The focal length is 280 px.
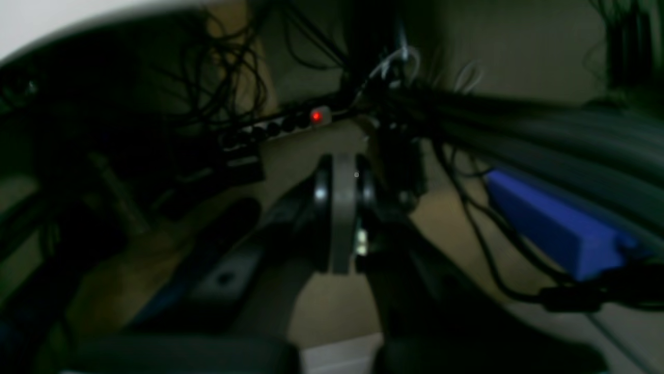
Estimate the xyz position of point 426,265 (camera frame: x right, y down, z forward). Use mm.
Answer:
(21, 18, 68)

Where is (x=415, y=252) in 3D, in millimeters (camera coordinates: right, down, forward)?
(20, 16, 72)

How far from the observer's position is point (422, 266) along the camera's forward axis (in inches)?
2.65

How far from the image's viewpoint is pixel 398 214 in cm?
8.7

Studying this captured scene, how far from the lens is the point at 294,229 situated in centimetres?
8.1

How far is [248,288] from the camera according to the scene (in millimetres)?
60

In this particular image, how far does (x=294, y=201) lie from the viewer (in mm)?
91

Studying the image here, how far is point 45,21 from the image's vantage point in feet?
0.294

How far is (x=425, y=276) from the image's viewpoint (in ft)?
0.213

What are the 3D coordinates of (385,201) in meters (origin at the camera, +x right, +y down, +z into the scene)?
(0.016, 0.004, 0.091)

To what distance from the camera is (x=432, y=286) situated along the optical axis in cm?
6.2

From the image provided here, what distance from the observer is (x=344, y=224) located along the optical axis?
0.296ft
